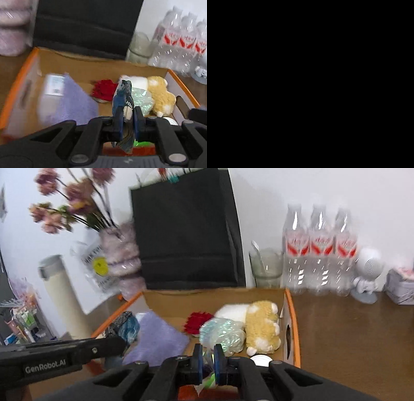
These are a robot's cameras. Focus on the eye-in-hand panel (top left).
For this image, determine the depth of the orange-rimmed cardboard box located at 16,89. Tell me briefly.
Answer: 8.8 inches, roughly.
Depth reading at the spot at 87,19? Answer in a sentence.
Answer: It's roughly 14.8 inches from the lens.
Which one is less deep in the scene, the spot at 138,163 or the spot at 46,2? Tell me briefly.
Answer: The spot at 138,163, I think.
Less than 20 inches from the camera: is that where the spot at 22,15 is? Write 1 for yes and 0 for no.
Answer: 1
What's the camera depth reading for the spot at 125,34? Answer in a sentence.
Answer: It's 15.4 inches away.
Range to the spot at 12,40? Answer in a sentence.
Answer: I'd say 15.6 inches.
